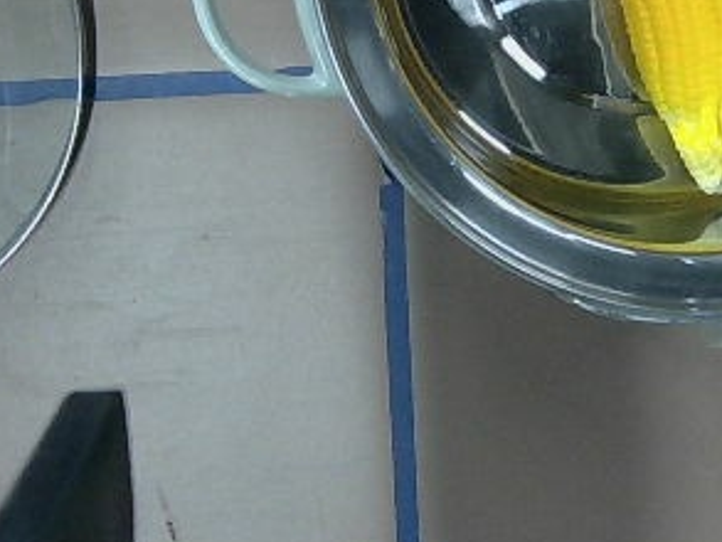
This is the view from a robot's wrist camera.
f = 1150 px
distance camera the surface at x=351, y=222
a: 478 millimetres
b: 678 millimetres
-> a
Given 330 millimetres, is the surface at x=464, y=35 nearer the camera than that?
a: Yes
b: No
-> b
Measured from the camera, is the surface at x=203, y=77 farther than the surface at x=109, y=481?
a: No
b: Yes
-> b
How far does the surface at x=644, y=269 lie from the point of view of this shot?
a: 347 millimetres
b: 161 millimetres
c: 747 millimetres
d: 75 millimetres
-> a
Can you tell how far the surface at x=459, y=432 is from the camera?
a: 500 millimetres
b: 754 millimetres
-> a
Looking at this photo, what's the depth of the surface at x=592, y=13?
a: 719 millimetres
b: 251 millimetres
c: 425 millimetres
d: 149 millimetres
-> c
From the surface at x=109, y=481, how far is the surface at x=592, y=13?
a: 156 millimetres
b: 332 millimetres
-> b
In the actual world, the surface at x=464, y=35 is how far from the surface at x=203, y=77?
a: 173 millimetres
b: 73 millimetres
c: 113 millimetres
d: 266 millimetres
-> c
